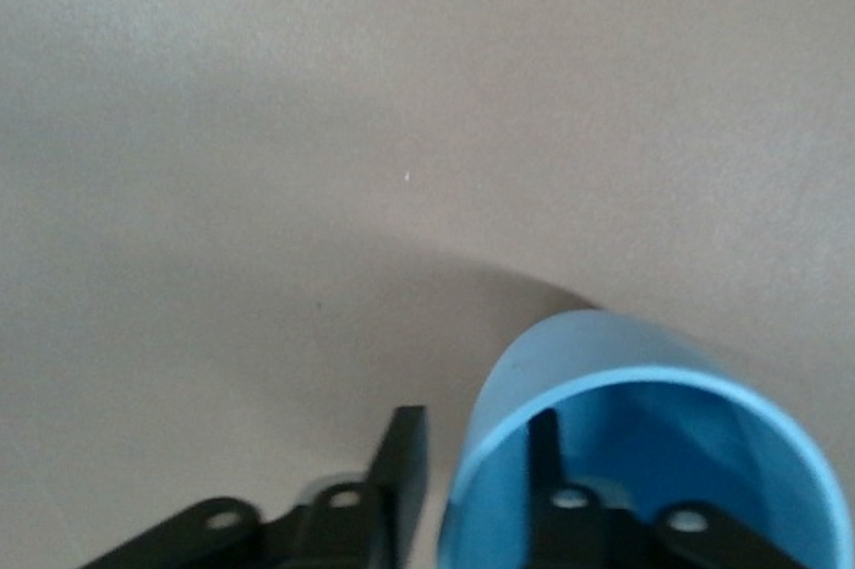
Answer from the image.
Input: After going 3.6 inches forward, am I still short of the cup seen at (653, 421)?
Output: No
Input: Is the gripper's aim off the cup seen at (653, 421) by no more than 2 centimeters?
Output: No
